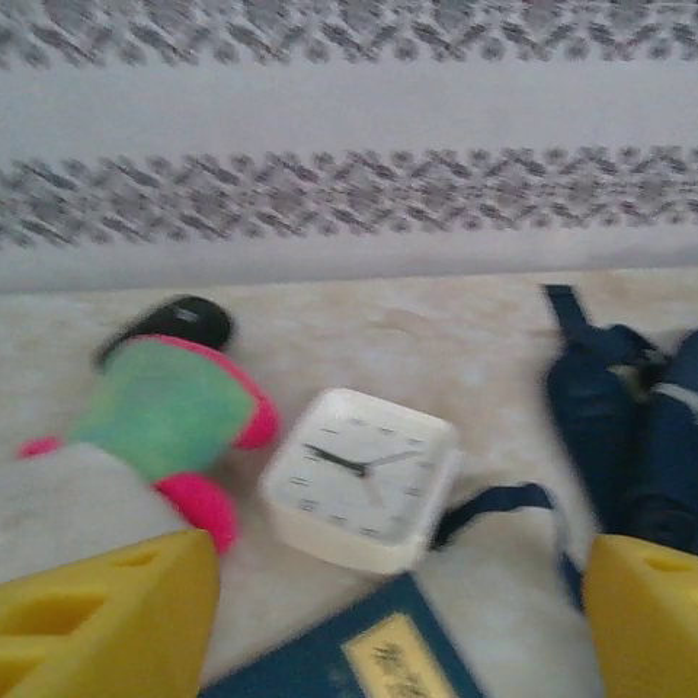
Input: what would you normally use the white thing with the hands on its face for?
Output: it's for telling the time.
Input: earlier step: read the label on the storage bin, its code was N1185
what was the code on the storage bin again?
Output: N1185
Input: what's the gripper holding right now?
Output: nothing, it's empty
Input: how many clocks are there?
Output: there's one clock.
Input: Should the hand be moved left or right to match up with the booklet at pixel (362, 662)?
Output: The booklet at pixel (362, 662) lies to the gripper's left.
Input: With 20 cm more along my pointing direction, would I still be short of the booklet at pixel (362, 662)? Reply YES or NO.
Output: NO
